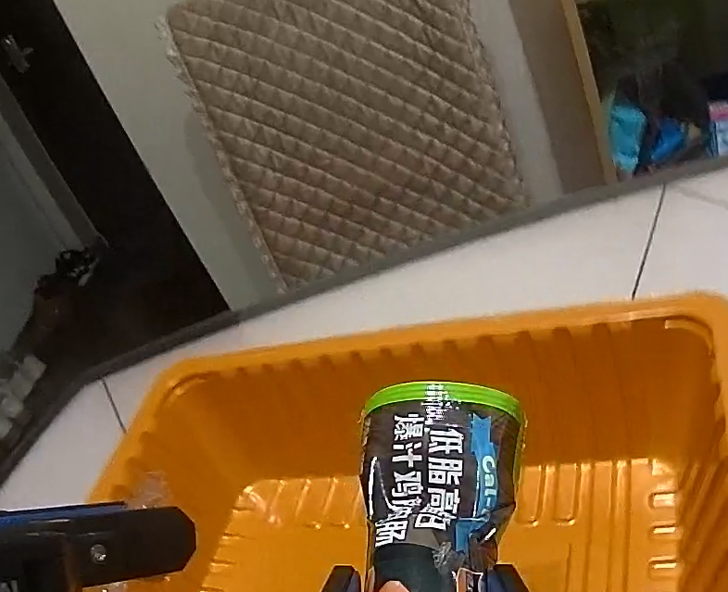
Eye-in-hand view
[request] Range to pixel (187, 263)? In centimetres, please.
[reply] 255.4 centimetres
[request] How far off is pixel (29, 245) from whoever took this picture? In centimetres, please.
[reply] 275.1 centimetres
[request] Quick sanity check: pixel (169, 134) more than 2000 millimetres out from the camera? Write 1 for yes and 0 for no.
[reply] 0
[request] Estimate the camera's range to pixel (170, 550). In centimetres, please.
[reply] 17.0 centimetres
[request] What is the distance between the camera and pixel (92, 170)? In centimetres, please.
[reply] 295.9 centimetres
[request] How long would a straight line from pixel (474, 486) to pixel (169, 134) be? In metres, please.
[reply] 1.257 metres
